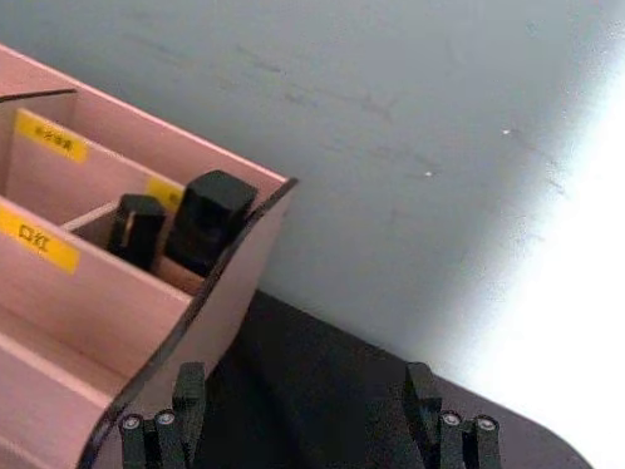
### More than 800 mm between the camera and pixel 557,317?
nope

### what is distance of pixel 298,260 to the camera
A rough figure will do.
434 mm

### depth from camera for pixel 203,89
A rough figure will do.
395 mm

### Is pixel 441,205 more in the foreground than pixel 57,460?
nope

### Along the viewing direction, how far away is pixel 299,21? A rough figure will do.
361 mm

